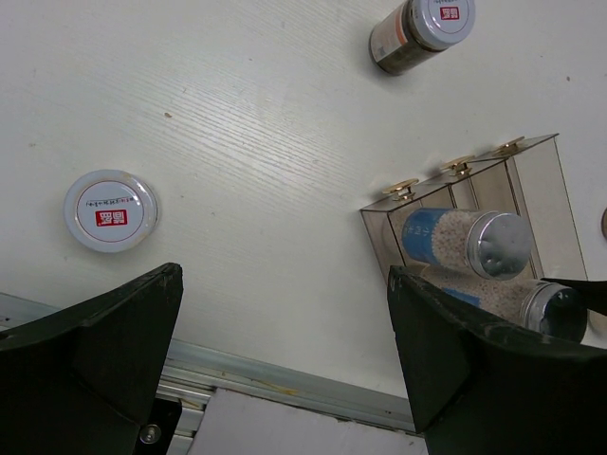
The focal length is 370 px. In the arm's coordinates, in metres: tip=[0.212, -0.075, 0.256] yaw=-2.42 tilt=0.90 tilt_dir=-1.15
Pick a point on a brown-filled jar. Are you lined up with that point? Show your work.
Brown-filled jar: pixel (420, 28)
Going straight down, the gripper lands at: (209, 238)
Offset right in the picture ~ 0.176 m
Offset up in the picture ~ 0.194 m
Picture right, in the arm's axes = (cos(yaw), sin(yaw)) = (cos(-2.42), sin(-2.42)) = (-0.751, -0.661)
Picture up, in the arm's axes = (-sin(yaw), cos(yaw)) = (0.661, -0.751)
Move = offset right * picture right + offset up * picture up = 0.176 * (-0.751, -0.661) + 0.194 * (0.661, -0.751) = (-0.004, -0.262) m
New position = tip + move = (0.212, -0.075) + (-0.004, -0.262) = (0.208, -0.337) m
Distance to move = sqrt((-0.004)**2 + (-0.262)**2) = 0.262 m
Lined up (within 0.02 m)? 0.262 >= 0.02, so no
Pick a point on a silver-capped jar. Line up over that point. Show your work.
Silver-capped jar: pixel (486, 244)
Going straight down, the gripper lands at: (209, 238)
Offset right in the picture ~ 0.199 m
Offset up in the picture ~ 0.001 m
Picture right, in the arm's axes = (cos(yaw), sin(yaw)) = (cos(-2.42), sin(-2.42)) = (-0.751, -0.661)
Picture up, in the arm's axes = (-sin(yaw), cos(yaw)) = (0.661, -0.751)
Move = offset right * picture right + offset up * picture up = 0.199 * (-0.751, -0.661) + 0.001 * (0.661, -0.751) = (-0.149, -0.132) m
New position = tip + move = (0.212, -0.075) + (-0.149, -0.132) = (0.063, -0.207) m
Distance to move = sqrt((-0.149)**2 + (-0.132)**2) = 0.199 m
Lined up already (within 0.02 m)? 0.199 >= 0.02, so no
